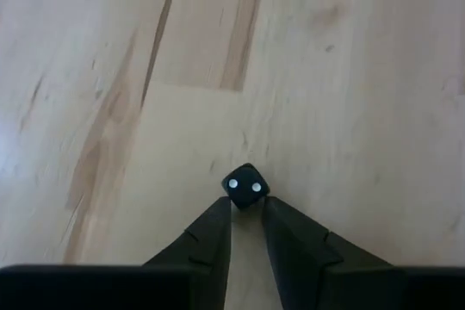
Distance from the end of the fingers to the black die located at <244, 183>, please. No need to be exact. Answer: 1 cm
